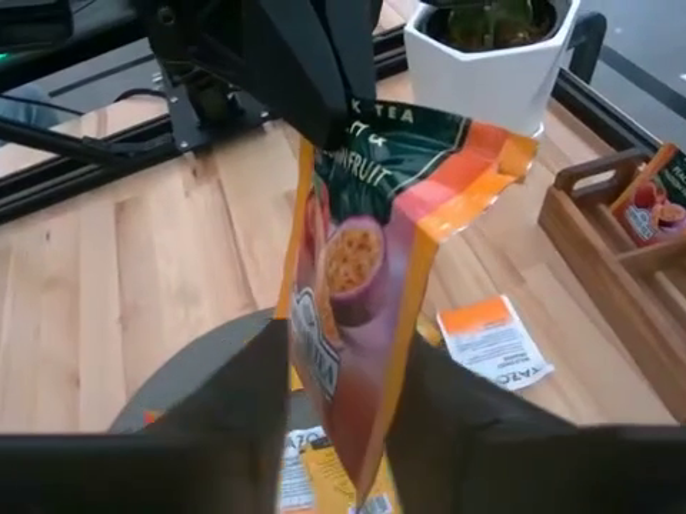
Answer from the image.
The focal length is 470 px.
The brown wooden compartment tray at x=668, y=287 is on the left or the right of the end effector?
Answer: It's right for the brown wooden compartment tray at x=668, y=287.
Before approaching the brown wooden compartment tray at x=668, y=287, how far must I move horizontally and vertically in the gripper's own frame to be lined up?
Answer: To center the brown wooden compartment tray at x=668, y=287 on the tool axis, the gripper moves 28.7 cm right and 9.1 cm down.
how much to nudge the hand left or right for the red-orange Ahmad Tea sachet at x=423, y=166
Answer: 1.2 cm right or so.
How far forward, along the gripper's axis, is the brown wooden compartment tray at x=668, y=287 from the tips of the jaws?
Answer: I'd say 23.4 cm.
